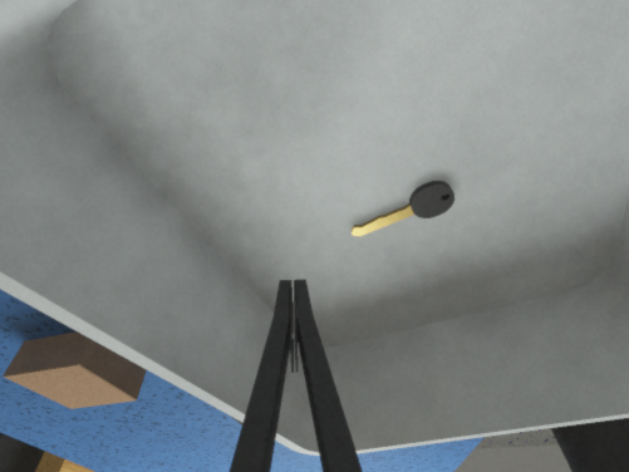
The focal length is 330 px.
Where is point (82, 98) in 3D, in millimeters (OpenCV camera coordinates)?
(-93, -55, 126)

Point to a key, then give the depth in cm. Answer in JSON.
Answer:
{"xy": [418, 205], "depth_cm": 17.0}

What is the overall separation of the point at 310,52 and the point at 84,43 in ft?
0.265

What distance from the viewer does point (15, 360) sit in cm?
24.2

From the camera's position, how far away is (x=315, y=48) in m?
0.120

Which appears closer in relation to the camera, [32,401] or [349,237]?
[349,237]

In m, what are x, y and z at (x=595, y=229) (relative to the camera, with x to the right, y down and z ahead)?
(0.156, -0.004, 0.193)

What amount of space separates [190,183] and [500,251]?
179mm

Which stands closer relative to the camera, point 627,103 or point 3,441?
point 627,103

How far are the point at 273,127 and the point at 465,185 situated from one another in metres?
0.098

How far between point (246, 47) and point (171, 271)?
0.099 meters

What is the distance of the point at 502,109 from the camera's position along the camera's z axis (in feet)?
0.462

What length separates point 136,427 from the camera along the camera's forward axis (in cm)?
40.9

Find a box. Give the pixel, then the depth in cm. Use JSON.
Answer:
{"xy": [75, 372], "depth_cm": 23.4}

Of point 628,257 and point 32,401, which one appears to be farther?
point 32,401

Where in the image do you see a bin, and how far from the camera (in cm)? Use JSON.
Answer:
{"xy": [309, 132], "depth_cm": 14.2}

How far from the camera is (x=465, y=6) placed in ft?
0.375

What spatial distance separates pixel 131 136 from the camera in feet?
0.452

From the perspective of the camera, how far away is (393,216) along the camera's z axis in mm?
175

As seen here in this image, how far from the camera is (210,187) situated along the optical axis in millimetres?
159
